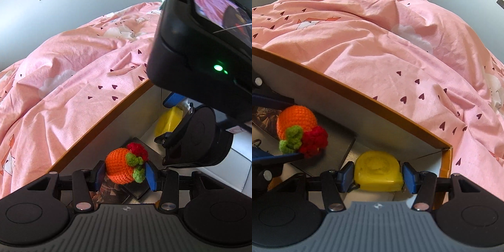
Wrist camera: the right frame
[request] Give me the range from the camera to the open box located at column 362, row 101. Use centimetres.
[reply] approximately 12 cm
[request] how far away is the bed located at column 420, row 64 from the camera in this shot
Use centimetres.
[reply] approximately 31 cm
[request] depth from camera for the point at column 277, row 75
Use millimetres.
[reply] approximately 129 mm
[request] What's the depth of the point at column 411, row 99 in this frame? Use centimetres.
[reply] approximately 22 cm
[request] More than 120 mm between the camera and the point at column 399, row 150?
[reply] yep
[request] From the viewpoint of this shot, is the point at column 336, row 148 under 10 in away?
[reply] yep
